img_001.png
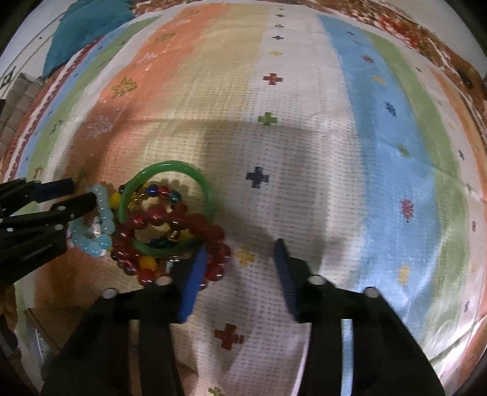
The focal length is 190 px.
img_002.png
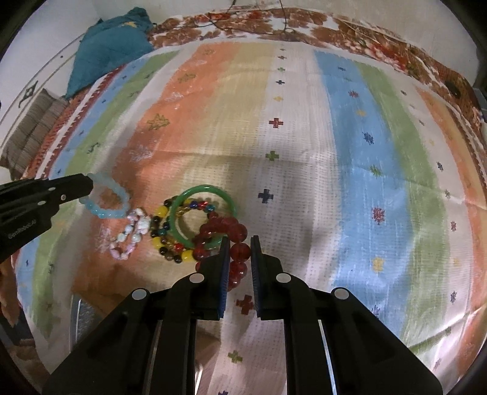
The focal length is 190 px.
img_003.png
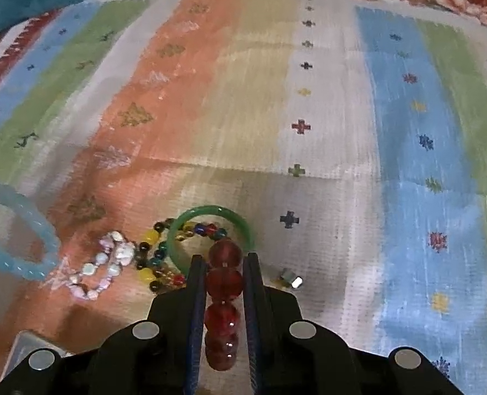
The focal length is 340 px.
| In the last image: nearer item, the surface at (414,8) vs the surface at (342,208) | The surface at (342,208) |
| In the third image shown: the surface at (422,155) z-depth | 32.2 cm |
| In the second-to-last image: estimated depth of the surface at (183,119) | 26.7 cm |
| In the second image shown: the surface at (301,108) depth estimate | 25.3 cm |
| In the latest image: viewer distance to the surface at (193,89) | 39.7 cm |
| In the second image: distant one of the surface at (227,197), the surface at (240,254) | The surface at (227,197) |
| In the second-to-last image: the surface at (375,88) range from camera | 28.0 cm |
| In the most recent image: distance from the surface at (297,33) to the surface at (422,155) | 26.7 cm |
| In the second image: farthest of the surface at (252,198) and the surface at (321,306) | The surface at (252,198) |
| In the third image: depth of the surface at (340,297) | 24.9 cm |
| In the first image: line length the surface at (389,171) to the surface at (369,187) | 3.3 cm |
